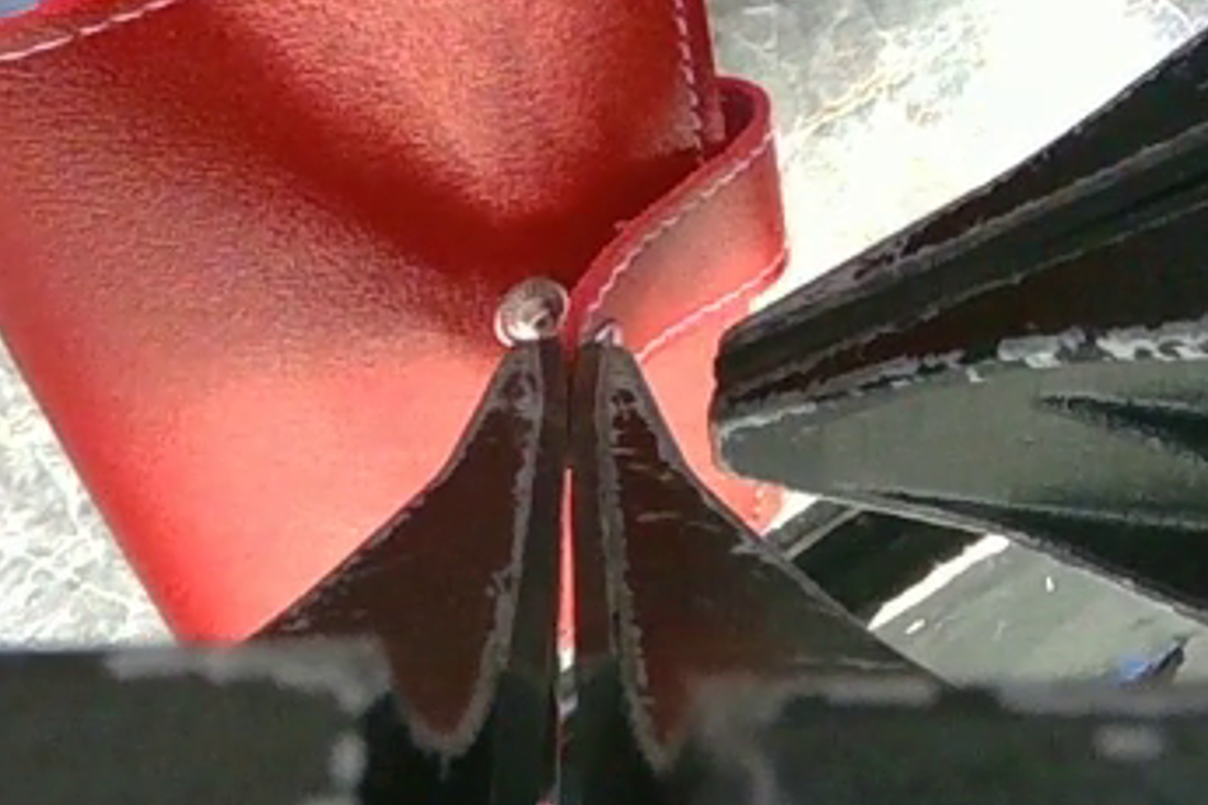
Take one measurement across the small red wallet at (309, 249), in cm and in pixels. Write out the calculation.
Actual span ≈ 8.1 cm
Endpoints: (4, 342), (768, 110)
Span in pixels = √((768 − 4)² + (342 − 110)²) = 798 px
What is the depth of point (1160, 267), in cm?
11.1
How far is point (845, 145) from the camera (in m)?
0.192
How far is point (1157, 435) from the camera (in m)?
0.123
